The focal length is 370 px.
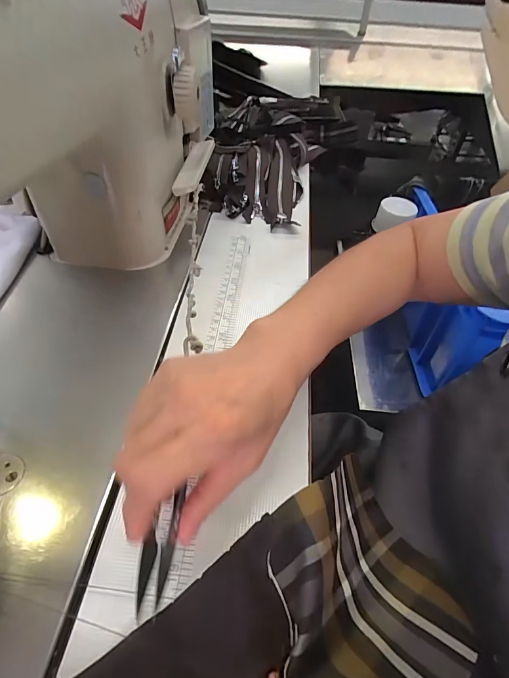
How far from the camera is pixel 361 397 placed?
1.989 feet

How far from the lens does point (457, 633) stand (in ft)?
0.606

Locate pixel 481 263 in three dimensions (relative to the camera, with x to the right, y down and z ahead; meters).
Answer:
(0.161, -0.053, 0.265)

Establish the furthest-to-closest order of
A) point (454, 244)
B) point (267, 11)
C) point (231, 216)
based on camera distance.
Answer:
point (267, 11) > point (231, 216) > point (454, 244)

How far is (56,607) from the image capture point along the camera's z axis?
0.190m

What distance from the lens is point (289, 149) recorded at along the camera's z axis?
55.4 cm

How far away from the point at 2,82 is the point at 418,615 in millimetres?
524

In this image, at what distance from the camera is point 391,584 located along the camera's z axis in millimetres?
209

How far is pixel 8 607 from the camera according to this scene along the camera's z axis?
191 millimetres

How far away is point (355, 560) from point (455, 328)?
1.319ft

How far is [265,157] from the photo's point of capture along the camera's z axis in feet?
1.638

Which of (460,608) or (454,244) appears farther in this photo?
(454,244)

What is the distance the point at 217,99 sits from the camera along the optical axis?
0.673 m

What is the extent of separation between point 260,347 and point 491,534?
15.3cm

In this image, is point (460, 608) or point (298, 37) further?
point (298, 37)

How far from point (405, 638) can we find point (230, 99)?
2.548 ft

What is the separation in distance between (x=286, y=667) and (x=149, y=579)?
2.81 inches

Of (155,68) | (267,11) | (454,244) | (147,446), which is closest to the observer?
(147,446)

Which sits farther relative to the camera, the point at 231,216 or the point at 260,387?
the point at 231,216

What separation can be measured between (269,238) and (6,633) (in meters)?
0.383

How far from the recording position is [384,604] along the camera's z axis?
0.198 meters

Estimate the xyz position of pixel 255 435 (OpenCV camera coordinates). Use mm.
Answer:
(1, 49, 191)

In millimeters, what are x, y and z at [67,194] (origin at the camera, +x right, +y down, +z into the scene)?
(-162, -125, 324)
